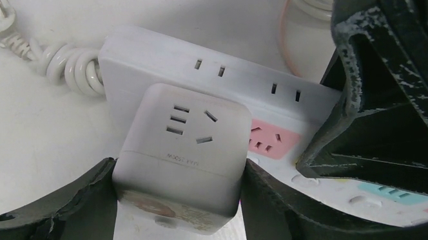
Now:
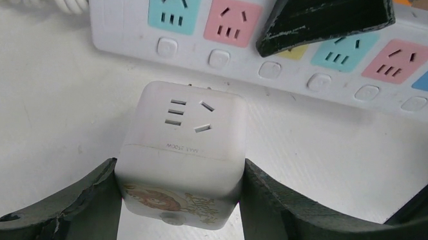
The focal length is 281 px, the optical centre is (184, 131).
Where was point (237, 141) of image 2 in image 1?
moved
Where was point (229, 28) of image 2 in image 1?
moved
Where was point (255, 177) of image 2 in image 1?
on the gripper
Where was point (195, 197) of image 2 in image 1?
moved
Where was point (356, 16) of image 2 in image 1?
moved
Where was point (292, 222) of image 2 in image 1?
on the gripper
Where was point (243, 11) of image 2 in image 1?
moved
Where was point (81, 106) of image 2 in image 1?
hidden
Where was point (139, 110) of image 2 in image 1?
moved
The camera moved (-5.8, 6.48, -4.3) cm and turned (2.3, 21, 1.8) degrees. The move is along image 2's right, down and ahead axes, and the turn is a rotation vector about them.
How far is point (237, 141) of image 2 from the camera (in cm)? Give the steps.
Same point in image 1: it moved, so can't triangulate
Estimated depth ~ 13.4 cm
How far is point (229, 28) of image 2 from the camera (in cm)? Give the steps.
Same point in image 1: it moved, so can't triangulate
Estimated depth ~ 19.4 cm
